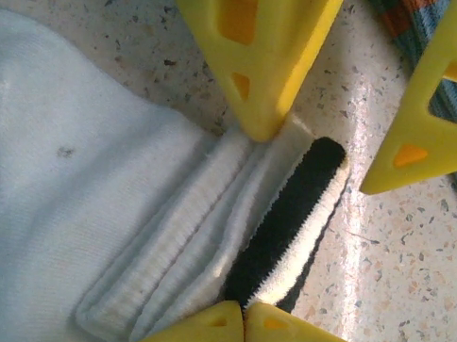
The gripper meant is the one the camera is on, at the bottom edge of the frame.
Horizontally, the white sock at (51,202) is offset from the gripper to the left.
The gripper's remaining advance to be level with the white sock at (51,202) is 15 millimeters.
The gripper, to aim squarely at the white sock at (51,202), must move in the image up.
